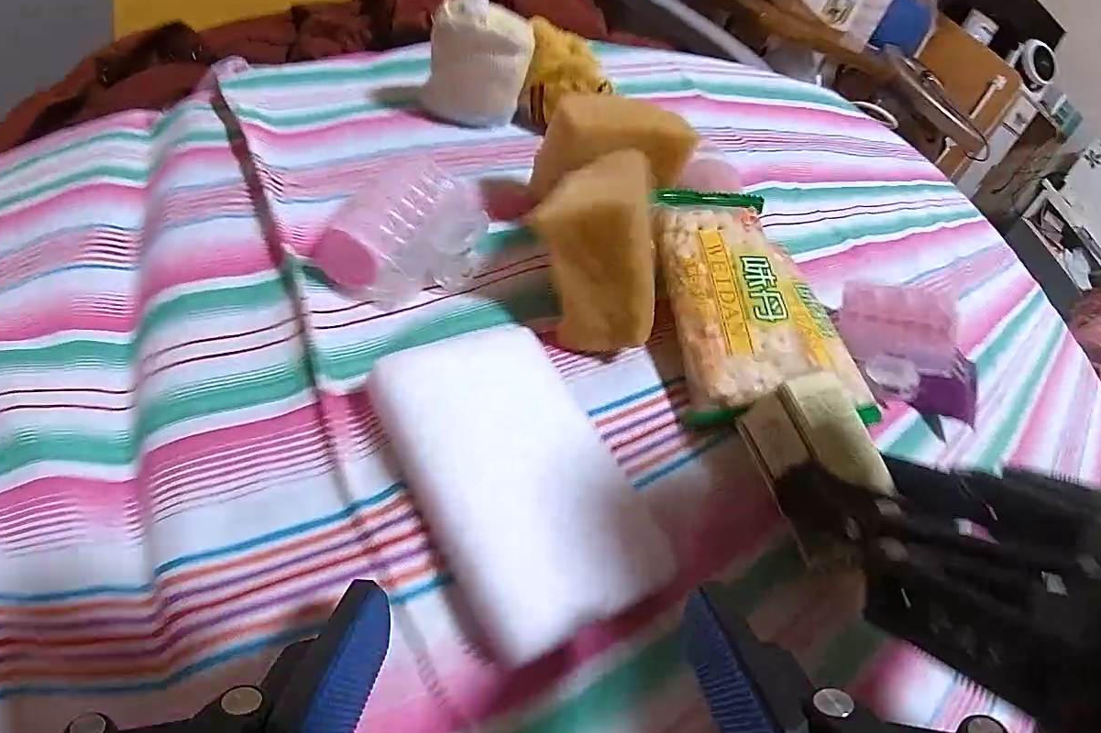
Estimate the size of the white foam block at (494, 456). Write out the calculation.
Actual span ≈ 9.2 cm
Endpoints: (431, 347), (591, 623)
Apparent span = √((591 - 431)² + (623 - 347)²) = 319 px
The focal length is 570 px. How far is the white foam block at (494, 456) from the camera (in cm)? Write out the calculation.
Depth = focal length · actual span / apparent span = 570 · 9.2 / 319 = 16.4 cm
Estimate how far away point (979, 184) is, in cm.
157.4
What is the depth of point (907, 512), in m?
0.127
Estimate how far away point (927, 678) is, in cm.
16.9
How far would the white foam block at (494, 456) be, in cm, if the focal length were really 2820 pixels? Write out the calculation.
Depth = focal length · actual span / apparent span = 2820 · 9.2 / 319 = 81.3 cm
